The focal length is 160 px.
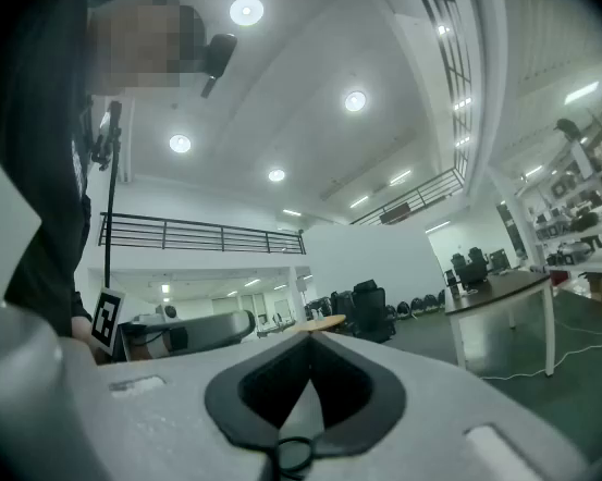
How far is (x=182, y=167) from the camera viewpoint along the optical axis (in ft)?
13.91

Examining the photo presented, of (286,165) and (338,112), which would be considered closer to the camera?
(338,112)

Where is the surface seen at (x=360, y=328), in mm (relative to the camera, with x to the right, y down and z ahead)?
(862, 1276, 2113)

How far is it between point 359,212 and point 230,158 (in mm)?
7155

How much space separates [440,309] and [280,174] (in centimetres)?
570.9

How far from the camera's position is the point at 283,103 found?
3561 millimetres

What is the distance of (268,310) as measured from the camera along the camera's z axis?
8471 millimetres

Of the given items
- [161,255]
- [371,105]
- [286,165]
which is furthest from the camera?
[286,165]

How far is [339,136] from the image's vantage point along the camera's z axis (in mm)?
4833

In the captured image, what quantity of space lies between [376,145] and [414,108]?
1894mm

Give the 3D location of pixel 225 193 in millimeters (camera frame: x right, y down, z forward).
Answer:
(-2603, -1645, 5366)

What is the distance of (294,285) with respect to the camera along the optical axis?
5.11 meters

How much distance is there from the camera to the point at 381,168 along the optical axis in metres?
6.57

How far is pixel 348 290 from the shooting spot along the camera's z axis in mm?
4514

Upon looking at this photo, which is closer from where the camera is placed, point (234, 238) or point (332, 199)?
point (234, 238)

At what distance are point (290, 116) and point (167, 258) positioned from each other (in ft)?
15.37

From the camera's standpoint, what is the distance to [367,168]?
6.34m

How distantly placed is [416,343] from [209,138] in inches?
251.19

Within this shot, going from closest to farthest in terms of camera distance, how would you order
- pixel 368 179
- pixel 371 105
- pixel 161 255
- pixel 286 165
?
pixel 161 255 → pixel 371 105 → pixel 286 165 → pixel 368 179

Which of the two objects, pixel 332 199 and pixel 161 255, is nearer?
pixel 161 255

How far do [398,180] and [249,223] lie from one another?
7.29m

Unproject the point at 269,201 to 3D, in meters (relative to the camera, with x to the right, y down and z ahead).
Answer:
(-1.281, -1.566, 6.534)

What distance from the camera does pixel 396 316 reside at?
3453 millimetres
